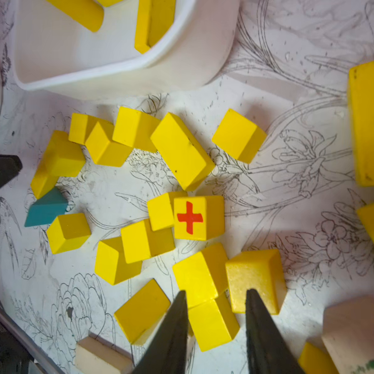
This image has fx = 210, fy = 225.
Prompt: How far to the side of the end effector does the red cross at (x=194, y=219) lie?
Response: Left: 16 mm.

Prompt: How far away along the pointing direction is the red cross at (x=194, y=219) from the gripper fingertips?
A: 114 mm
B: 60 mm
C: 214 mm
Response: B

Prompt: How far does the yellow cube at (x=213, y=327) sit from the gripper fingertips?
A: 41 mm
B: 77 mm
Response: B

